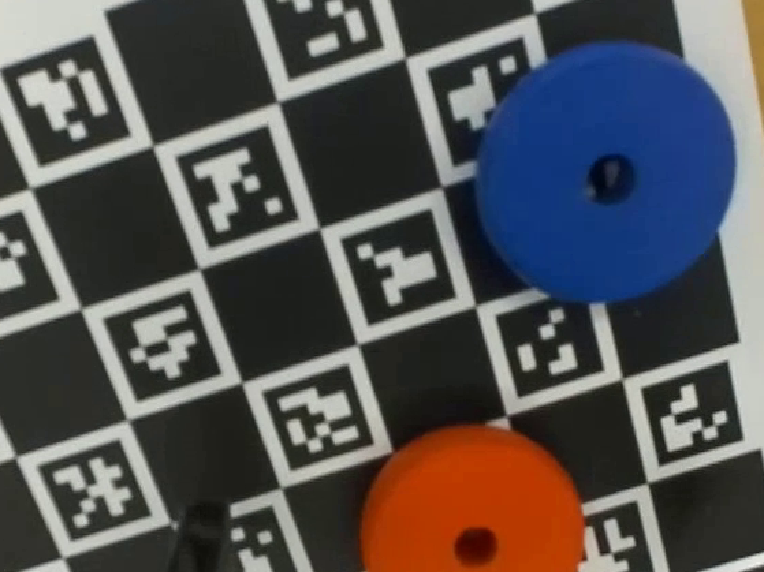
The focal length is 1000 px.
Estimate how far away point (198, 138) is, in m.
0.15
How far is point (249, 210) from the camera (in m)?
0.16
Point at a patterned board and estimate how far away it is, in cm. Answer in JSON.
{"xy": [10, 270], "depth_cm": 15.7}
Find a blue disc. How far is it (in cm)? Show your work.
Location: (604, 179)
Endpoints: (605, 44), (605, 302)
Size in pixels = 302 - 44 = 258 px
Physical size ≈ 3.7 cm
Distance from the camera = focal length × physical size / size in pixels = 1000 × 3.7 / 258 = 14.3 cm
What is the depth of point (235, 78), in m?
0.15
